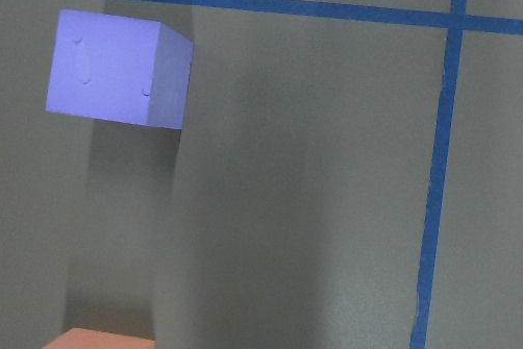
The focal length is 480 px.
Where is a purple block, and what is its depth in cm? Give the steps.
Location: (121, 69)
Edges: (53, 59), (189, 79)
Apparent span = √((189 - 53)² + (79 - 59)²) = 137 px
Actual span ≈ 8.3 cm
Depth = focal length · actual span / apparent span = 480 · 8.3 / 137 = 29.1 cm
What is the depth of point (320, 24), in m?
0.326
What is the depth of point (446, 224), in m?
0.321
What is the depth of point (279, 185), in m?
0.329
